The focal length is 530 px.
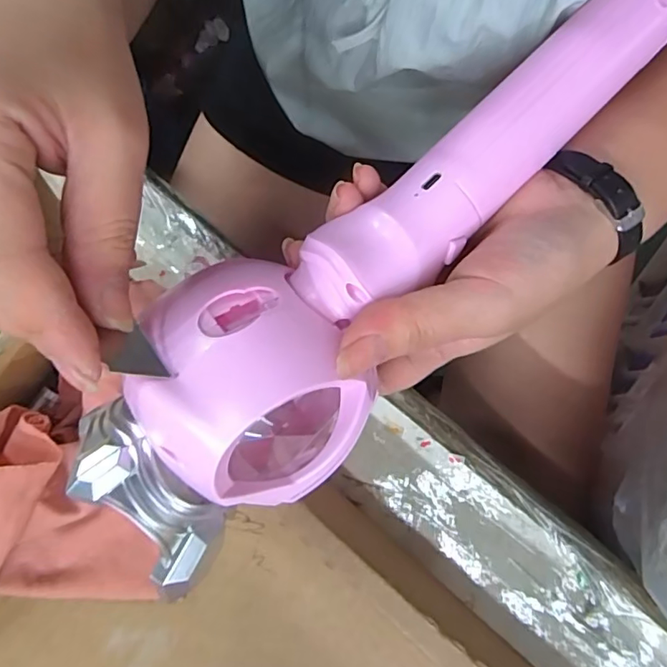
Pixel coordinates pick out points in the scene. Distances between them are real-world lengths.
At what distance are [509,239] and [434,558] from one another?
176mm

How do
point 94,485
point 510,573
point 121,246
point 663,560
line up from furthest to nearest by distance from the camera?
point 510,573 → point 663,560 → point 94,485 → point 121,246

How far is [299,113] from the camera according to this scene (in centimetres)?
38.9

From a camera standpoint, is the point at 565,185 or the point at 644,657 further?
the point at 644,657

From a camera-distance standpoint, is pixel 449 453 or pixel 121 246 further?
pixel 449 453

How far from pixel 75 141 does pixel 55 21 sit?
38mm

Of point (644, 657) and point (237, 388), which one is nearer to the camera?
point (237, 388)

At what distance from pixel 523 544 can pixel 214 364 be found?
20.1cm

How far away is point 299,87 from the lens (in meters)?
0.378

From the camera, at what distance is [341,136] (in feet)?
1.270

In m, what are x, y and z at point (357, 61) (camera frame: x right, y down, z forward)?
(0.015, -0.167, 0.297)

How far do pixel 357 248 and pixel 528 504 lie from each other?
177mm

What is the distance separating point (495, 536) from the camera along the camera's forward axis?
28.6 cm

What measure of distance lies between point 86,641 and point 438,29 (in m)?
0.346

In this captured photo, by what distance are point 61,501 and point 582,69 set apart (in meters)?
0.297

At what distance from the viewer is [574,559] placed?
0.913ft

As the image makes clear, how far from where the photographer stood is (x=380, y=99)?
1.206 feet

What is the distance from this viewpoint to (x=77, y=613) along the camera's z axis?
305 millimetres

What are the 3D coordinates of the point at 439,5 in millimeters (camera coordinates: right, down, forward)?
(48, -148, 212)

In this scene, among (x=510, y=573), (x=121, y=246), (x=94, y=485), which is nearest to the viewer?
(x=121, y=246)

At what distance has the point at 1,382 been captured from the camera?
0.275m

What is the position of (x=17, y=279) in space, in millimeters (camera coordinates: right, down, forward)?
(-79, -15, 139)

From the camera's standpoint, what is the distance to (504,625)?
280mm
